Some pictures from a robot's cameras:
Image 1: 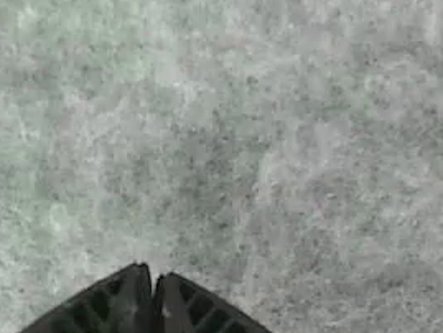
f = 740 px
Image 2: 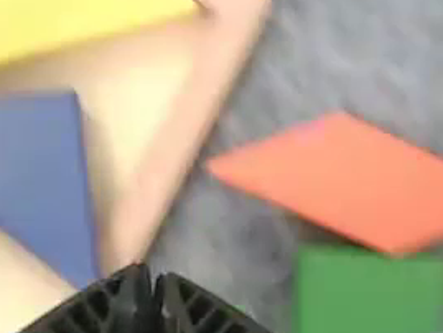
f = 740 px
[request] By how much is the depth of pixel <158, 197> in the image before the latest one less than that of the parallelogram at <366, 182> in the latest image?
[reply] 1.4 in.
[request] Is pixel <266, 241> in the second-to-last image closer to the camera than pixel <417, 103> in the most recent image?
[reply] Yep.
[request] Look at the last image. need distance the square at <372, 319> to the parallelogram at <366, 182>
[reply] Roughly 1.3 in.
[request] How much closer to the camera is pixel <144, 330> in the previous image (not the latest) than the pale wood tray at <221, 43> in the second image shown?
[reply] 2.1 in.
